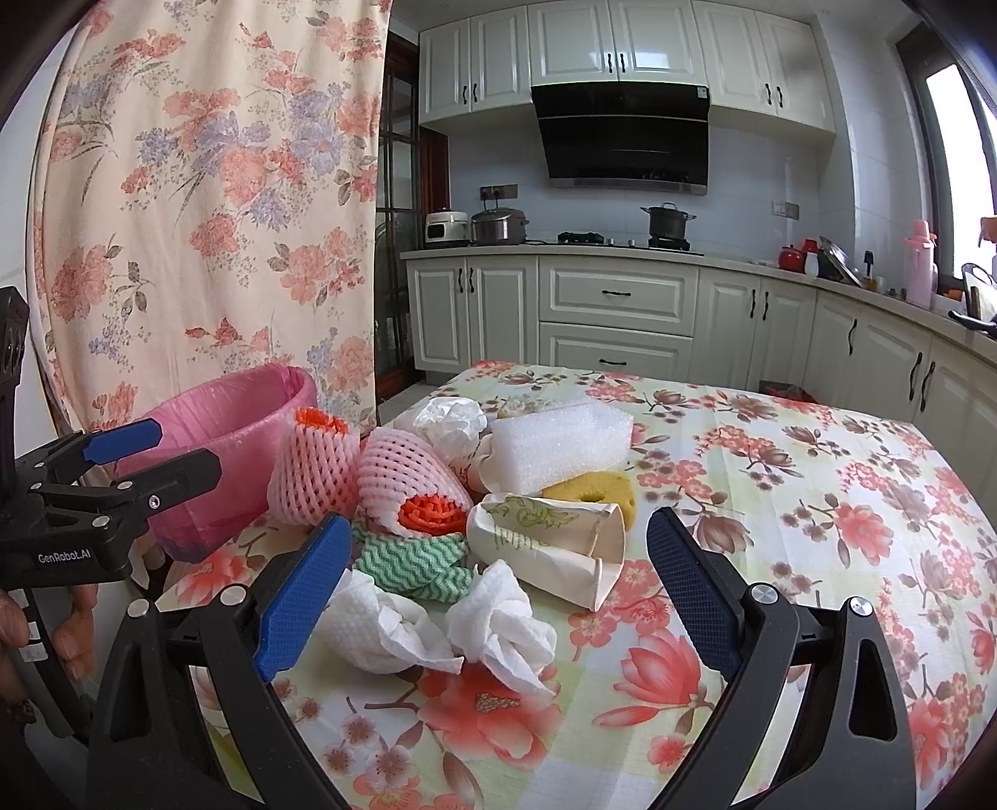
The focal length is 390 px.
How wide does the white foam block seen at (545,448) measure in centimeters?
5.0 centimeters.
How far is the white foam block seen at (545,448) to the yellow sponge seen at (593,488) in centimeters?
4.7 centimeters.
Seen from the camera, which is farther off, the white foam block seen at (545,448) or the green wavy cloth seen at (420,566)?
The white foam block.
